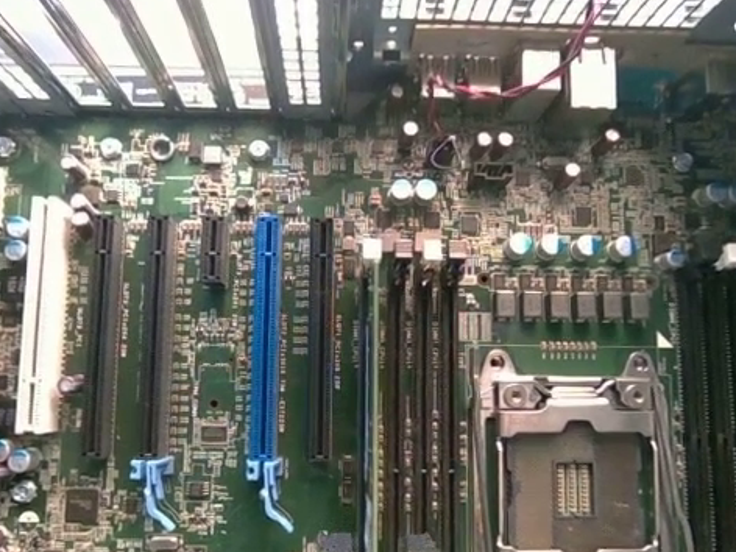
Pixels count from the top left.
* **true distance the point at [463, 506] to the empty processor socket seen at [571, 474]:** 4.3 cm
* **far object the point at [286, 33] vs the empty processor socket seen at [571, 474]:** the empty processor socket seen at [571, 474]
* **depth reading for the point at [283, 512]:** 22.0 cm
* **depth at the point at [381, 209]:** 24.6 cm
* **the point at [162, 322] camera distance:** 22.4 cm
* **range to the point at [557, 468]:** 22.9 cm
* **the point at [473, 481] depth estimate:** 22.7 cm
* **viewer distance to the point at [463, 506]:** 22.5 cm
